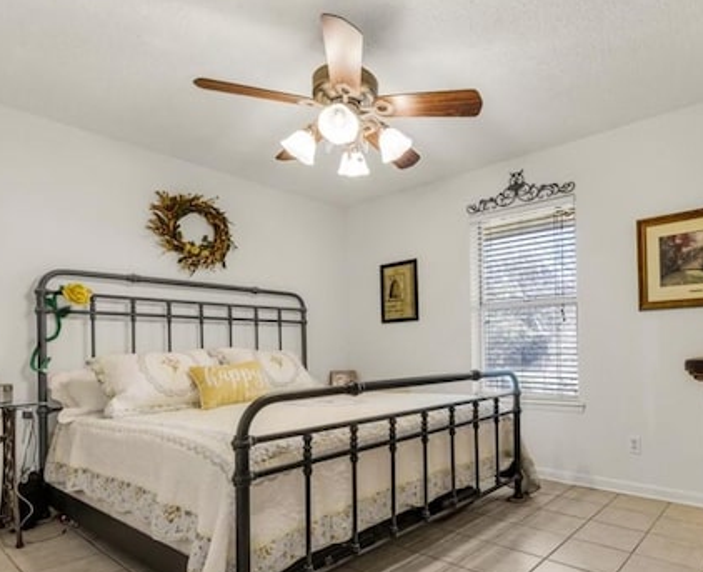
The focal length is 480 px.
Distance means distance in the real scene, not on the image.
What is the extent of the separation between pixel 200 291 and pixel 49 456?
1.48 metres

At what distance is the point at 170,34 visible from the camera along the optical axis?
240 centimetres

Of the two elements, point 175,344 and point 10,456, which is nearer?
point 10,456

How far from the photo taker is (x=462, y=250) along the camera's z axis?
156 inches

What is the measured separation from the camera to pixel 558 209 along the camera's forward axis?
345 centimetres

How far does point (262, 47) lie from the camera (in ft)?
7.97

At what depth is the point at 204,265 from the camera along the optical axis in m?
3.88

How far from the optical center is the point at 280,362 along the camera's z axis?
11.5 feet

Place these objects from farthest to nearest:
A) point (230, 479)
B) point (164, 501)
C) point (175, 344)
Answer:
1. point (175, 344)
2. point (164, 501)
3. point (230, 479)

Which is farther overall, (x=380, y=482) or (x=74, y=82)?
(x=74, y=82)

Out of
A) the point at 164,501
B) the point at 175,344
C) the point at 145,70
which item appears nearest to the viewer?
the point at 164,501

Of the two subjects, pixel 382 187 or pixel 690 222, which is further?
pixel 382 187

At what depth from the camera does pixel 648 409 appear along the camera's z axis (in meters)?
2.83

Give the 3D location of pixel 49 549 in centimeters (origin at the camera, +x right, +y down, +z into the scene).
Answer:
(-154, 137, 251)

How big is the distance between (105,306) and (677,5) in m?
3.59

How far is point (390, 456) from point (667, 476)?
1.99 m

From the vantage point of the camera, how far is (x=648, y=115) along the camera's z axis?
9.79 ft

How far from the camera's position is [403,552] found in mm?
2210

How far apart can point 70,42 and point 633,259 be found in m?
3.34

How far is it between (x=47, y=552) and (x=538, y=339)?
3.29 metres

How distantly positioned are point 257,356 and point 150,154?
1.65 m

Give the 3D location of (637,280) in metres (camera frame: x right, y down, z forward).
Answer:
(1.89, -0.03, 2.97)

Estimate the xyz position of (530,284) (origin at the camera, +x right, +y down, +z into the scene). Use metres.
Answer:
(1.40, 0.00, 3.57)
